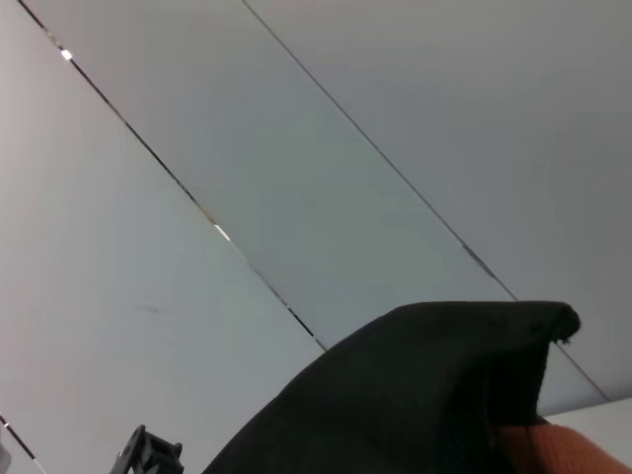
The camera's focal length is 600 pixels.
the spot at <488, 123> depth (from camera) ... 21.5in.
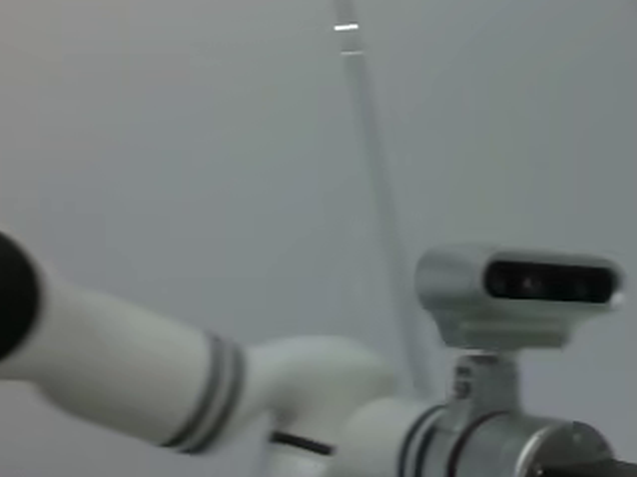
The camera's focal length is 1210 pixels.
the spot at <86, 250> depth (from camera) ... 34.2in.
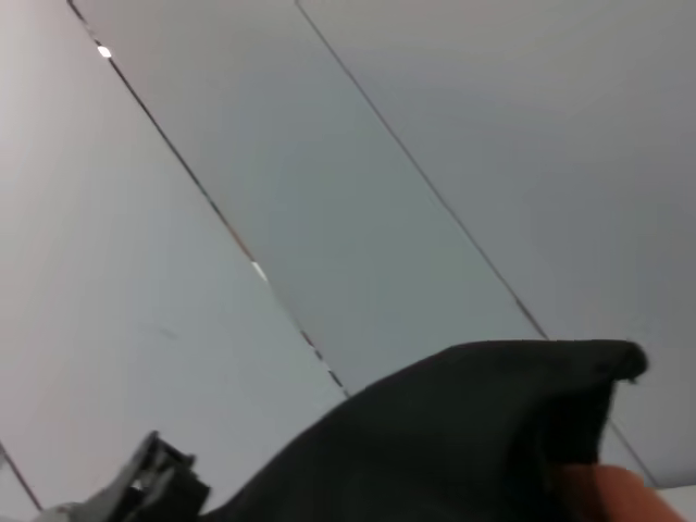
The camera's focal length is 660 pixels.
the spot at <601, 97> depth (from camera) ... 20.1in.
